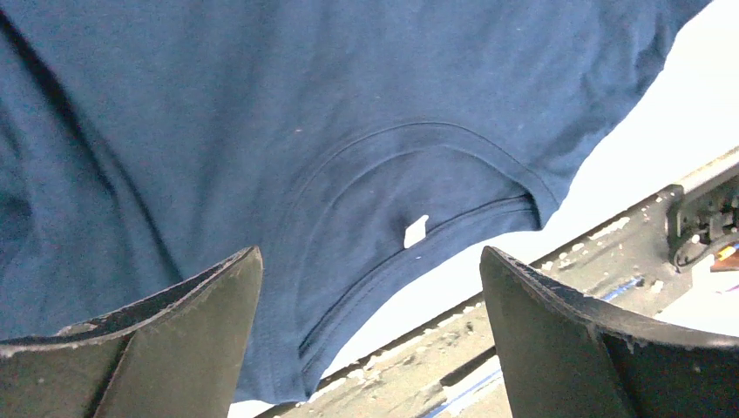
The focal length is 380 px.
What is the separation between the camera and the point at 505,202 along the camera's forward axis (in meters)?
0.24

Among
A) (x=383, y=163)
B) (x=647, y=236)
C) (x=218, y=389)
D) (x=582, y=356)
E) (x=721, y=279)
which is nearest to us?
(x=582, y=356)

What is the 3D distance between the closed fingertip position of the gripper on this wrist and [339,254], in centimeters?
5.9

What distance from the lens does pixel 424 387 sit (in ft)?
0.81

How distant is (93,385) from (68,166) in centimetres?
12.8

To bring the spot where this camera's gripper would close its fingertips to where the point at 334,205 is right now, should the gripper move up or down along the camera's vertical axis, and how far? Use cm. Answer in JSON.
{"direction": "up", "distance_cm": 2.1}

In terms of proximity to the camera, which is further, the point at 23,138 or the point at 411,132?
the point at 411,132

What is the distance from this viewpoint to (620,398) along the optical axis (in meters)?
0.07

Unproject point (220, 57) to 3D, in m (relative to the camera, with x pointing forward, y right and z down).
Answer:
(0.166, -0.069, -0.068)

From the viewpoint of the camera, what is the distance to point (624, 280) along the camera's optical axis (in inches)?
12.59

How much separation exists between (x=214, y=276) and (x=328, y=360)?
122 mm

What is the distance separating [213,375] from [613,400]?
0.10 m

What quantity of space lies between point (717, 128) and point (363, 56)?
355 mm

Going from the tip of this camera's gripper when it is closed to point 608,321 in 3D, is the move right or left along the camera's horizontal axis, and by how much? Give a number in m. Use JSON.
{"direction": "right", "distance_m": 0.050}

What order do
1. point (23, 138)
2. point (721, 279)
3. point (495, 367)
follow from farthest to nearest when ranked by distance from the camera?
point (721, 279) > point (495, 367) > point (23, 138)

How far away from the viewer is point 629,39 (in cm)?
26.9

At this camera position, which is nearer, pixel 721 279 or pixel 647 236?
pixel 647 236

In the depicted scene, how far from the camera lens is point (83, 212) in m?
0.15

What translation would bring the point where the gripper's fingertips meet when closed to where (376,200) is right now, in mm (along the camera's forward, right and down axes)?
(60, 3, -24)

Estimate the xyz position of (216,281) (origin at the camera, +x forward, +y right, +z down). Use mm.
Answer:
(106, -45, 20)

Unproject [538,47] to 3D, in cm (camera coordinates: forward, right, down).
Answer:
(23.8, 10.4, -10.4)

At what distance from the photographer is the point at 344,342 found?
214 mm

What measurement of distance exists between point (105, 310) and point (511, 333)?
0.549ft

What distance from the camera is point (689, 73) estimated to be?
1.026 feet

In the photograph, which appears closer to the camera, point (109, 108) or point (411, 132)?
point (109, 108)

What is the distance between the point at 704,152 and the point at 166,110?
1.416 feet

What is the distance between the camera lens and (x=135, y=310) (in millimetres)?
87
